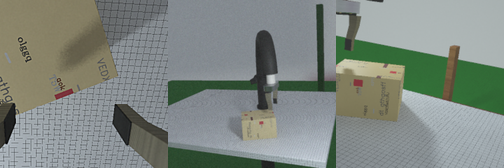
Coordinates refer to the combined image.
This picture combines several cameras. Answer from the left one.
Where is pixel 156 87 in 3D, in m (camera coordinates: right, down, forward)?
(0.115, 0.004, 0.295)

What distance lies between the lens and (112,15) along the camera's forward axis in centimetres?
24.0

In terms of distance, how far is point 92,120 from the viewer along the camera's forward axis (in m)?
0.29

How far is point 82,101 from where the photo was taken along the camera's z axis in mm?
277

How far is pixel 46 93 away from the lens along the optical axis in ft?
0.52

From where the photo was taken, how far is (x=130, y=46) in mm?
262

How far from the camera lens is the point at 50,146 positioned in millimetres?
294

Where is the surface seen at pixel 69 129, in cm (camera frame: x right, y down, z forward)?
(-2.7, 7.9, 28.9)

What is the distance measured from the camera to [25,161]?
294mm

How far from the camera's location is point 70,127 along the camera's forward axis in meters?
0.29
